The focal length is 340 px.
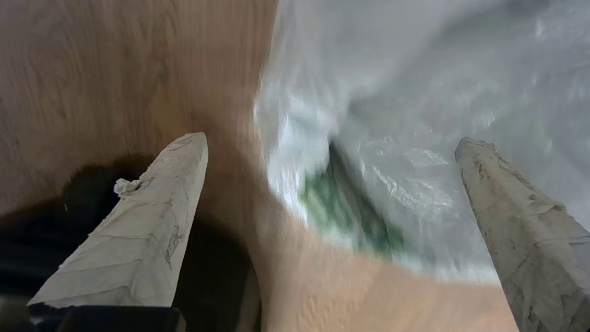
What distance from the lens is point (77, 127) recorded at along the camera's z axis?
52.8 centimetres

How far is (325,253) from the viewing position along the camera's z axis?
2.146ft

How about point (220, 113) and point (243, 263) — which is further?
point (243, 263)

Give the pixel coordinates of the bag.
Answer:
(440, 109)

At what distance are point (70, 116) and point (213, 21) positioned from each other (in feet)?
0.906

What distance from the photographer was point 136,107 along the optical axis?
49.9 centimetres

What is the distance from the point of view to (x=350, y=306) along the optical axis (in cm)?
74.1

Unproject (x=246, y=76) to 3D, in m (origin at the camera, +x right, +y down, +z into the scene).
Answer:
(-0.067, -0.121, 0.460)

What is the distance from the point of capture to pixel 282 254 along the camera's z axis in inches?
26.04

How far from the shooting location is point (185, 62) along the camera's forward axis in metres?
0.456

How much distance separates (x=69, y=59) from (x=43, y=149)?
0.599 ft

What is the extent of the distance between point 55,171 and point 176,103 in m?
0.272

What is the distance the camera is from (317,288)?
714mm

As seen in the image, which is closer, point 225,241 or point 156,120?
point 156,120

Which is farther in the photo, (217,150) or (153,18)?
(217,150)

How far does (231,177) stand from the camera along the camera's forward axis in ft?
1.844

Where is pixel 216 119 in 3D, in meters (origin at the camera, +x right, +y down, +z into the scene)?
(-0.116, -0.067, 0.502)

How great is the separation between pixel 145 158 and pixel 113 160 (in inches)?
2.30
